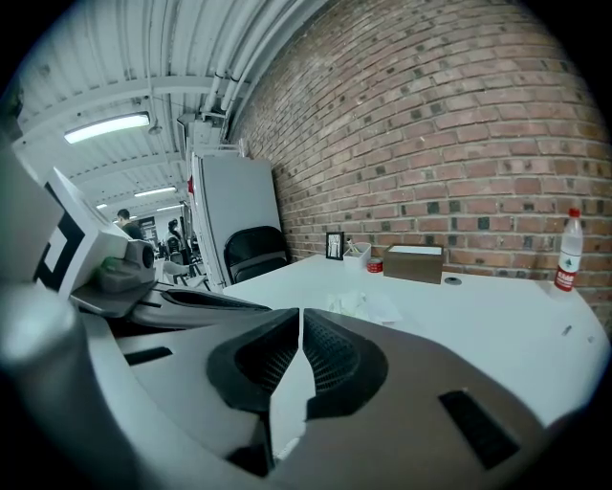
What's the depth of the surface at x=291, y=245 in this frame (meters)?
Around 1.159 m.
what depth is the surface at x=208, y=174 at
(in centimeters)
Around 73.9 cm.
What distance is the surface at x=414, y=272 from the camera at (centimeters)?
Around 39.5 cm.
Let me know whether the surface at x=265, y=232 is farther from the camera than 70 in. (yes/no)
No.
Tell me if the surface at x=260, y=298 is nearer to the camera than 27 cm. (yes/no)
No.
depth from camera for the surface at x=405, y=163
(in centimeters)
Around 43.5 cm.
